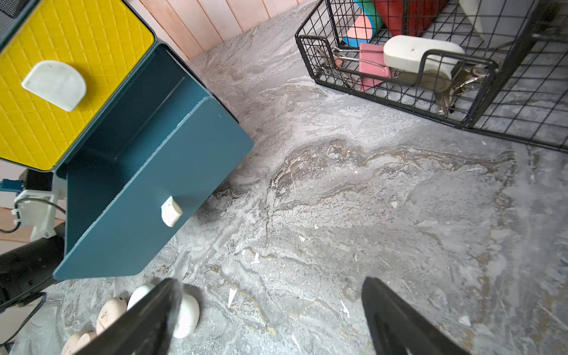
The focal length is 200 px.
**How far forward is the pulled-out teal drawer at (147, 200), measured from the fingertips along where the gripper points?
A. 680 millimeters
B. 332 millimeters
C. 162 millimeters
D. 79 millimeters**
D

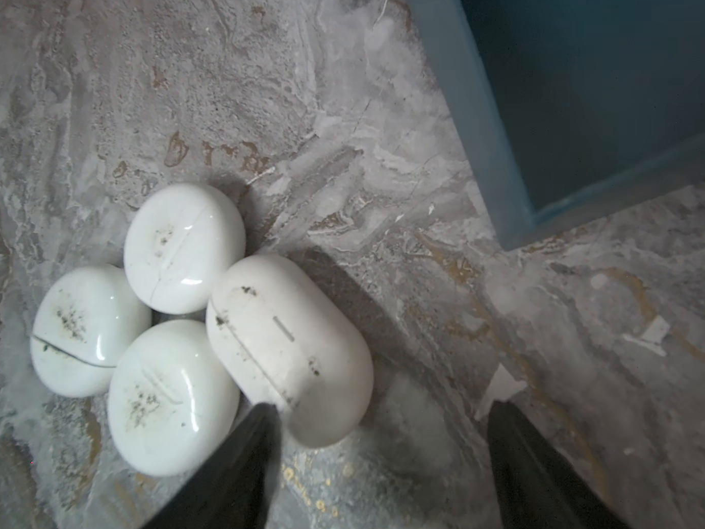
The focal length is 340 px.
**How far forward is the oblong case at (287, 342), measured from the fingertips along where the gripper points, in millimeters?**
17 millimeters

